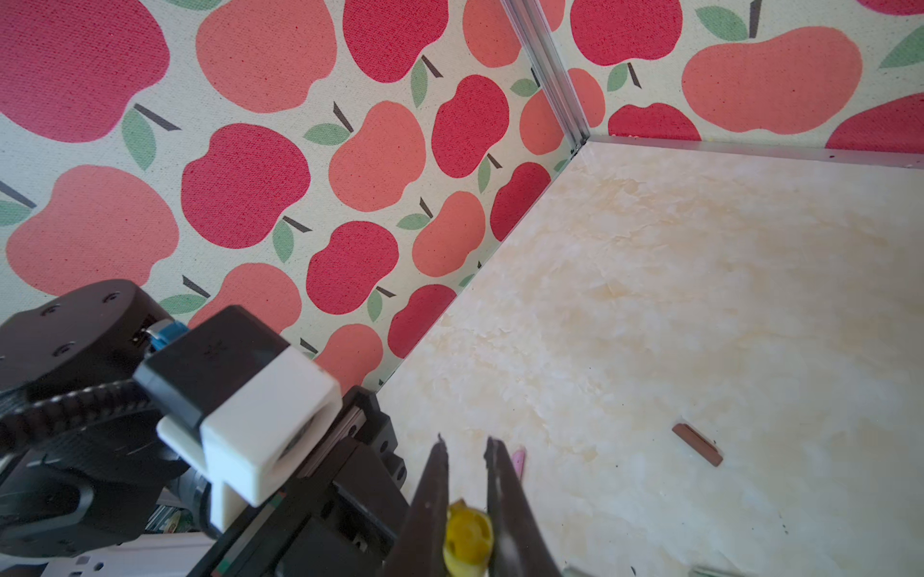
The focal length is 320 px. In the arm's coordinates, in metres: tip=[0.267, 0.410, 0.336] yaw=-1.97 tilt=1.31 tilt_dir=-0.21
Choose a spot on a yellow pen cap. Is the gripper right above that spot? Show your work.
Yellow pen cap: pixel (468, 539)
Going straight down, the gripper lands at: (677, 562)
Gap right in the picture: about 0.013 m, after correcting for the viewing angle (in raw pixels, the point is left of the landing spot)
Gap up in the picture: about -0.020 m, after correcting for the viewing angle (in raw pixels, the point is above the landing spot)
Picture right, in the arm's axes = (cos(yaw), sin(yaw)) = (cos(-1.97), sin(-1.97)) = (-0.389, -0.921)
Picture up, in the arm's axes = (-sin(yaw), cos(yaw)) = (0.921, -0.389)
Move = gap right * picture right + gap up * picture up = 0.013 * (-0.389, -0.921) + (-0.020) * (0.921, -0.389) = (-0.023, -0.004) m
Goal = tip + move = (0.267, 0.410) + (-0.023, -0.004) = (0.244, 0.406) m
Distance to move = sqrt((-0.023)^2 + (-0.004)^2) = 0.023 m
Lined up (within 0.02 m)? 0.023 >= 0.02, so no
